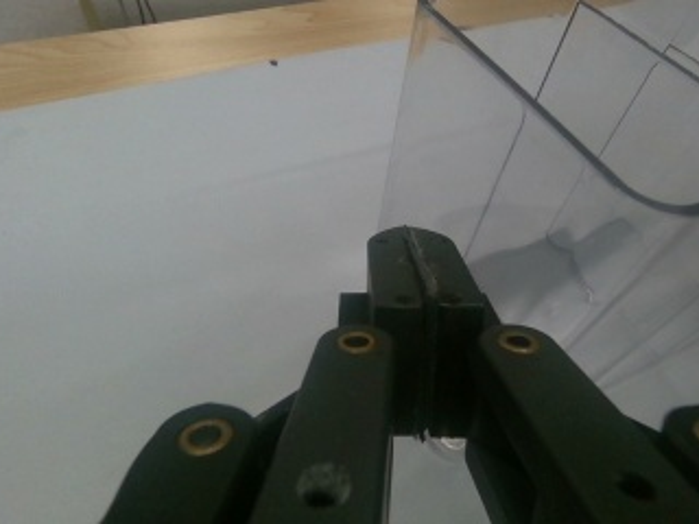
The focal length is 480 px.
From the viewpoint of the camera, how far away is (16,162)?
193mm

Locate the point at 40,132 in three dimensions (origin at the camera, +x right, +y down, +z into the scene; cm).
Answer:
(-13.3, -5.6, 20.5)

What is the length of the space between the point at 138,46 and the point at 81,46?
3.2 cm

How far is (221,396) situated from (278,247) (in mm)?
59

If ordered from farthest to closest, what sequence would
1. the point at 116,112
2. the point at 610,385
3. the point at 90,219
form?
1. the point at 116,112
2. the point at 90,219
3. the point at 610,385

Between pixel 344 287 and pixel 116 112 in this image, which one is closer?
pixel 344 287

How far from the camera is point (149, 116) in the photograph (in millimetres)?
218

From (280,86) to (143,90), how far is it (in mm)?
66

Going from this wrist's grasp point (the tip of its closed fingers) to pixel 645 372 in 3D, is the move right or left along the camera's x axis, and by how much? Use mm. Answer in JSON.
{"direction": "right", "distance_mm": 87}

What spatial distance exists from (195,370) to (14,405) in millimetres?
49

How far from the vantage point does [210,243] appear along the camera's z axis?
0.575ft

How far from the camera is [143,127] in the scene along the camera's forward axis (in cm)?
21.3

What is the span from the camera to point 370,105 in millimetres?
238

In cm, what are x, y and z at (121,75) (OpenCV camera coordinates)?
(-13.0, -10.7, 27.2)

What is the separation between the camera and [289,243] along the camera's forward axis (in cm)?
17.8

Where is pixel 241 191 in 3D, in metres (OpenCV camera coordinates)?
(-0.044, -0.029, 0.193)

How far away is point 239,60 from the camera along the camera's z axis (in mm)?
292

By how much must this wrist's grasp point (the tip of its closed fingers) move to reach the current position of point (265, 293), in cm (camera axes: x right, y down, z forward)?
(-4.1, 0.9, 5.2)

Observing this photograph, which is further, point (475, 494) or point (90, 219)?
point (90, 219)

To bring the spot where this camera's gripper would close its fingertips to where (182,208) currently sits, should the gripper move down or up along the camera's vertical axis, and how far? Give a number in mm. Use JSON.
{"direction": "up", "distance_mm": 23}

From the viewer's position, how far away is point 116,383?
0.460 feet

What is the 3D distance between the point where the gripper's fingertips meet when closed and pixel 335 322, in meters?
0.053

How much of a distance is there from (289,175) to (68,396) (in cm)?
11.3

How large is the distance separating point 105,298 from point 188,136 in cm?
8.7

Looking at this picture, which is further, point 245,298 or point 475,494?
point 245,298

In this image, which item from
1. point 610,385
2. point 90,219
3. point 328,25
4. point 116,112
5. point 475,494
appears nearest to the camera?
point 475,494

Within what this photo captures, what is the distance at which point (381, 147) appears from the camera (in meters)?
0.218
